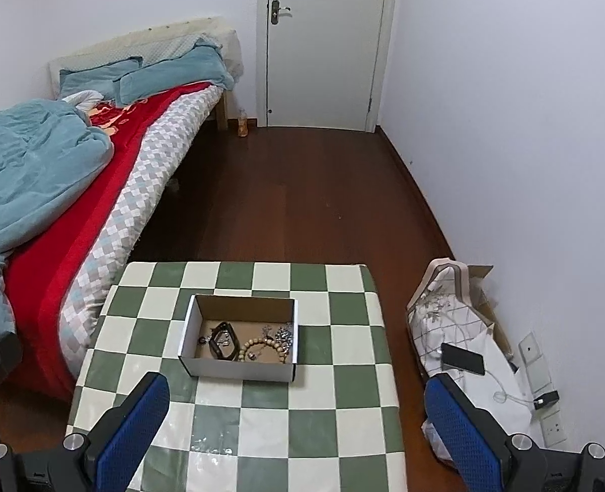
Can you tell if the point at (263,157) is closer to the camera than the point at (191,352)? no
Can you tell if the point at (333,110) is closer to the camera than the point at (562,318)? no
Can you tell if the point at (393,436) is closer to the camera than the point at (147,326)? yes
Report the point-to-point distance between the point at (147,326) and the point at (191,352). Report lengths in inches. 5.2 inches
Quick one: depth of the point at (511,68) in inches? 31.1 inches
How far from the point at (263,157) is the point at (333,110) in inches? 30.7 inches
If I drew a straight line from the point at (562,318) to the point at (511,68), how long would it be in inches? 33.6 inches
